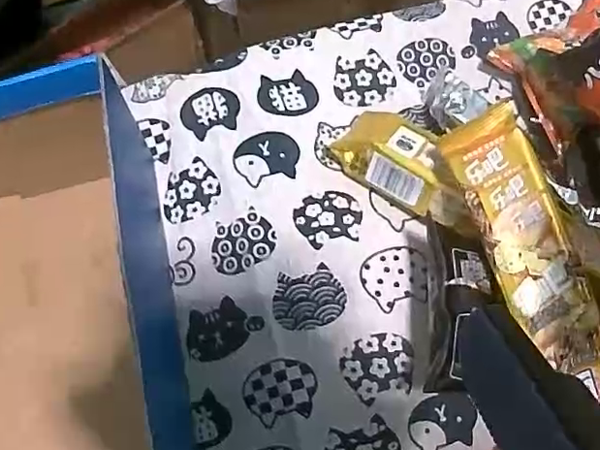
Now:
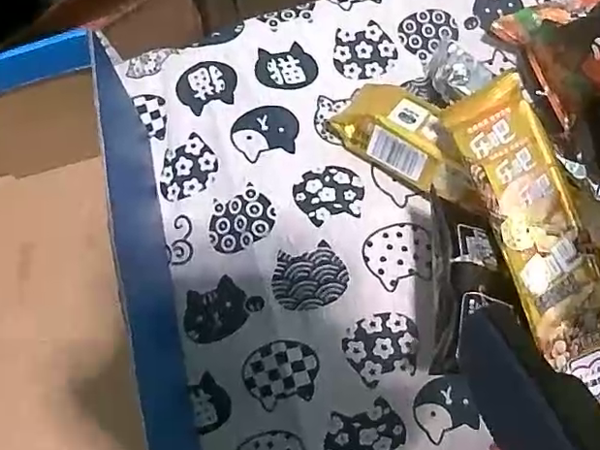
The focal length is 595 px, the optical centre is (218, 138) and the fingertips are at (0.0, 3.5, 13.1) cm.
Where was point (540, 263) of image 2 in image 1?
[532, 286]
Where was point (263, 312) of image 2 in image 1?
[263, 332]
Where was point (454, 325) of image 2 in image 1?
[447, 345]
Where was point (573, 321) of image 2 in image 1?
[563, 342]
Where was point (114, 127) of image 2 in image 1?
[122, 151]
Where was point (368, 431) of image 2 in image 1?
[365, 447]
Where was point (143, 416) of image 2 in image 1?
[150, 431]
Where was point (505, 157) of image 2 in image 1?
[499, 184]
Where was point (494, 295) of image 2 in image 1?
[492, 305]
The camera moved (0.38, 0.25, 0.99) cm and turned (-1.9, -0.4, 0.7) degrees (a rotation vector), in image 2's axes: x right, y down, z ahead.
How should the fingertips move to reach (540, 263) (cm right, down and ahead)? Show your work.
Match in image 1: (532, 286)
Lens distortion: too large to triangulate
Estimated depth ~ 23.4 cm
Right of the camera ~ 14.4 cm
Down from the camera ~ 5.6 cm
From the fingertips = (right, down, depth) - fingertips = (14.4, 5.6, 23.4) - (0.0, 3.5, 13.1) = (14.4, 2.1, 10.3) cm
Would the fingertips close on that exact spot? no
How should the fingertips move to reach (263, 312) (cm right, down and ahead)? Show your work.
Match in image 1: (263, 332)
Lens distortion: small
Without the rotation = (263, 332) rotated by (1.9, 0.4, -0.7) degrees = (269, 310)
Parallax in x = 269 - 263 = 6 px, too small to triangulate
Estimated depth ~ 29.5 cm
Right of the camera ~ 2.3 cm
Down from the camera ~ 8.9 cm
From the fingertips = (right, down, depth) - fingertips = (2.3, 8.9, 29.5) - (0.0, 3.5, 13.1) = (2.3, 5.4, 16.4) cm
Would the fingertips close on that exact spot? no
